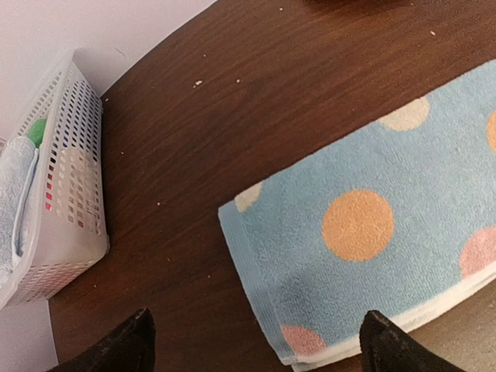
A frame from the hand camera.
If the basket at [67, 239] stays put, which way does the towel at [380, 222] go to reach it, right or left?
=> Left.
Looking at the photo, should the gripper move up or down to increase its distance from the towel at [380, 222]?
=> Down.
